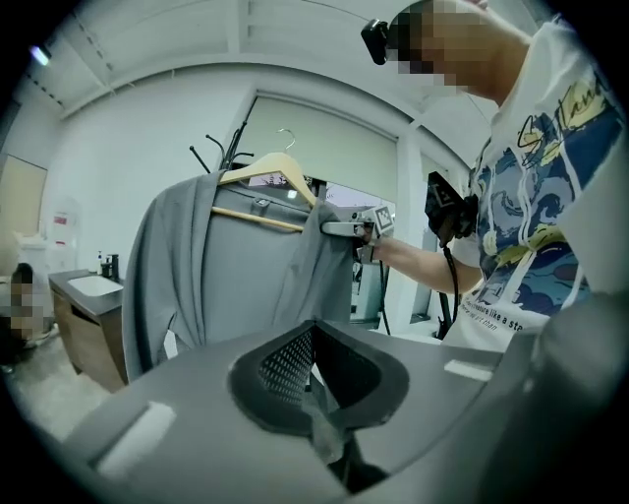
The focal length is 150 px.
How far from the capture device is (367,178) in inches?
45.36

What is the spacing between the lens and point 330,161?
107.3 centimetres

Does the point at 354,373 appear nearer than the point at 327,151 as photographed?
Yes

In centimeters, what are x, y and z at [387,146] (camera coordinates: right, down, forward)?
(72.5, -102.8, 120.8)

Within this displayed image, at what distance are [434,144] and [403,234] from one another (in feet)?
4.18

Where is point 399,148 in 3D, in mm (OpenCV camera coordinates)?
(861, -1032, 1211)

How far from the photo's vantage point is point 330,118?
3.479ft

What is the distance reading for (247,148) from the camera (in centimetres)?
93.0

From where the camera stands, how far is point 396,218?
123.0 cm

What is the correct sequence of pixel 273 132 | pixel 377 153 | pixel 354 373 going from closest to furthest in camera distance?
pixel 354 373, pixel 273 132, pixel 377 153

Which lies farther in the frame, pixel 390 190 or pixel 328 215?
pixel 390 190

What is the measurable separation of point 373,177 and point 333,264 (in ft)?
3.78

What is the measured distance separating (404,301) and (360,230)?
118.1cm

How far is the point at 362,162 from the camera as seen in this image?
1138 millimetres

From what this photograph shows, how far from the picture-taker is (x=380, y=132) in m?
1.18

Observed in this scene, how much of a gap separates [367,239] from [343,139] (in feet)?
3.93

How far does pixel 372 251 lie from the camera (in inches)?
14.48

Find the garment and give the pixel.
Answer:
[247, 266]
